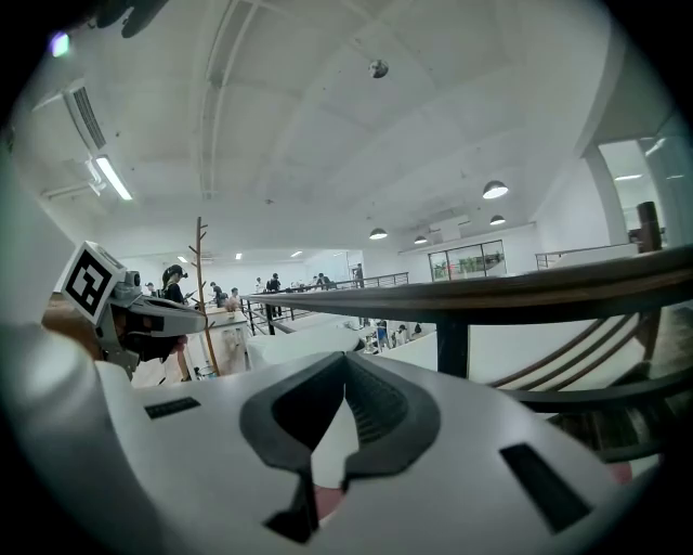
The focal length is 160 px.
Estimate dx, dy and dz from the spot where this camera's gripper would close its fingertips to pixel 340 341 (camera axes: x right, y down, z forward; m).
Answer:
(-0.003, 0.035, 0.098)

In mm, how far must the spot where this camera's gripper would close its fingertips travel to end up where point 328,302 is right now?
441

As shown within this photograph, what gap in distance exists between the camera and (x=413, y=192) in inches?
164.14

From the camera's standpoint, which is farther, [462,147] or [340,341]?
[462,147]

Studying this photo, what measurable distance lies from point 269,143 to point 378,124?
1.974m

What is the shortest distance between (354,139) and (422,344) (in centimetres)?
354.4

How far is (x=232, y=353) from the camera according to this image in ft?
7.993

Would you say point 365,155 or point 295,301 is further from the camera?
point 365,155

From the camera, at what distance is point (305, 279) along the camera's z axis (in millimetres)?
5243

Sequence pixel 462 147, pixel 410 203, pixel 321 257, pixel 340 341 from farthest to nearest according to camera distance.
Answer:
pixel 321 257 → pixel 410 203 → pixel 462 147 → pixel 340 341

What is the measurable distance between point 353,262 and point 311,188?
2777 millimetres

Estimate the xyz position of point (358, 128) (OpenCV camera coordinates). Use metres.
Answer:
(0.193, -2.579, 2.328)

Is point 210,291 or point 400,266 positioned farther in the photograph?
point 400,266

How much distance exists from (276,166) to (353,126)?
1.742m

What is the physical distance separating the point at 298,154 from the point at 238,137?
116.6cm

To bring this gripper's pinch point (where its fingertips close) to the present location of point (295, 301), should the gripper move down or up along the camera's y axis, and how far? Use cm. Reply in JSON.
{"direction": "down", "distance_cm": 8.3}

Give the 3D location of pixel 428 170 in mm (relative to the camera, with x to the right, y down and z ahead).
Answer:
(1911, -2468, 3294)

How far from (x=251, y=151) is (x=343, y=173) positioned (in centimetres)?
203.2

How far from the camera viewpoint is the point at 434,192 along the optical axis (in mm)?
4080

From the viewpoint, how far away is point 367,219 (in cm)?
549.7

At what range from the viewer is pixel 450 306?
0.256m

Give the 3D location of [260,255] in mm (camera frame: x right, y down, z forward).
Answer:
(-2893, -627, 5012)

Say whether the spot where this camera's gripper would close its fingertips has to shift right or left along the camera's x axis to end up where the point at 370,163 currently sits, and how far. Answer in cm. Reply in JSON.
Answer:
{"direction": "right", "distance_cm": 51.1}

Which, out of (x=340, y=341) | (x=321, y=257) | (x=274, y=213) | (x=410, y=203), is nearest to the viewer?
(x=340, y=341)

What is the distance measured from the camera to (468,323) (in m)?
0.241

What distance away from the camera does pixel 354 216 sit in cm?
525.4

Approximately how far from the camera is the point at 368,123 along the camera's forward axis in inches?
87.32
